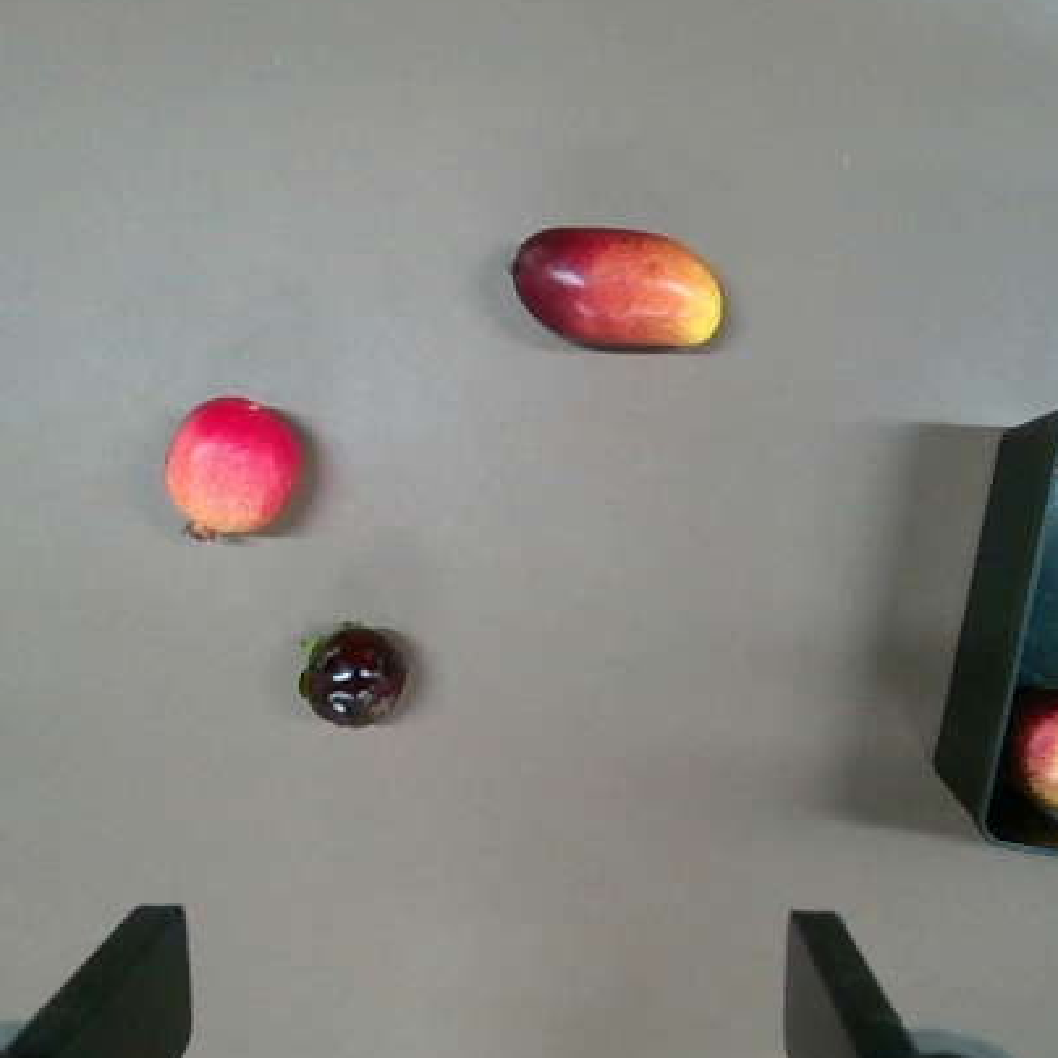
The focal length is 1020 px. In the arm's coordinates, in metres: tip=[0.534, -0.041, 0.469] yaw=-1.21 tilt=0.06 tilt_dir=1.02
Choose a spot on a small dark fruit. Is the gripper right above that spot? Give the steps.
Small dark fruit: at (352, 674)
Spot straight below the gripper: (562, 646)
Gap right in the image ≈ -0.122 m
Gap up in the image ≈ -0.009 m
Image right, in the arm's axes = (cos(yaw), sin(yaw)) = (cos(-1.21), sin(-1.21)) = (0.353, -0.936)
Image up, in the arm's axes = (-sin(yaw), cos(yaw)) = (0.936, 0.353)
Move = gap right × image right + gap up × image up = -0.122 × (0.353, -0.936) + (-0.009) × (0.936, 0.353) = (-0.051, 0.111) m
Goal = tip + move = (0.534, -0.041) + (-0.051, 0.111) = (0.483, 0.070) m
Distance to move = √((-0.051)² + 0.111²) = 0.122 m
Lined up (within 0.02 m)? 0.122 ≥ 0.02, so no
